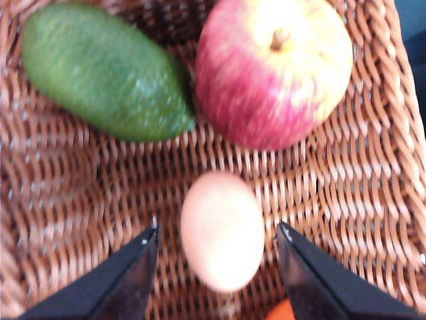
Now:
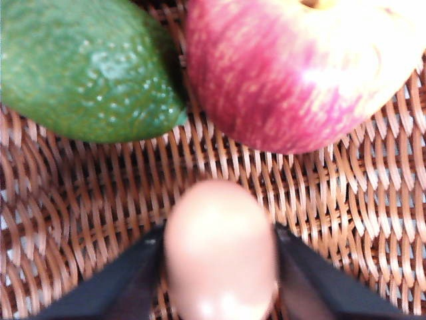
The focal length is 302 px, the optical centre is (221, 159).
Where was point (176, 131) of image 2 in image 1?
[186, 136]
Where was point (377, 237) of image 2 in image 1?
[340, 220]
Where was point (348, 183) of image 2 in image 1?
[317, 178]
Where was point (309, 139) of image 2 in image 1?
[277, 136]
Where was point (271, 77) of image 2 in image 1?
[249, 94]
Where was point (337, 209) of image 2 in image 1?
[309, 198]
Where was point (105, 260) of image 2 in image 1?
[130, 236]
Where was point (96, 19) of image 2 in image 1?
[139, 59]
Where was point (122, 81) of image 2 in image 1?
[153, 97]
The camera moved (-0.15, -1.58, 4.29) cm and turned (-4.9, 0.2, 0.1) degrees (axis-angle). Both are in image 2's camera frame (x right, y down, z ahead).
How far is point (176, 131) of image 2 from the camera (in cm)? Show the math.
Same point in image 1: (186, 136)
Lens distortion: small
Without the rotation = (186, 136) rotated by (4.9, -0.2, -0.1) degrees = (185, 110)
Disparity in y = 110 - 131 = -21 px
Pixels from centre = 110 - 159 = -49 px
Depth = (focal length · move down - pixels from centre · move ahead) / disparity = (302 · (-1.58) - (-49) · 4.29) / (-21) = (-477.16 - (-210.21)) / (-21) = -266.95 / (-21) = 12.7 cm
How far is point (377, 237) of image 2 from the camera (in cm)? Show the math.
Same point in image 1: (340, 220)
Lens distortion: small
Without the rotation = (340, 220) rotated by (4.9, -0.2, -0.1) degrees = (337, 193)
Disparity in y = 193 - 237 = -44 px
Pixels from centre = 193 - 159 = 34 px
Depth = (focal length · move down - pixels from centre · move ahead) / disparity = (302 · (-1.58) - 34 · 4.29) / (-44) = (-477.16 - 145.86) / (-44) = -623.02 / (-44) = 14.2 cm
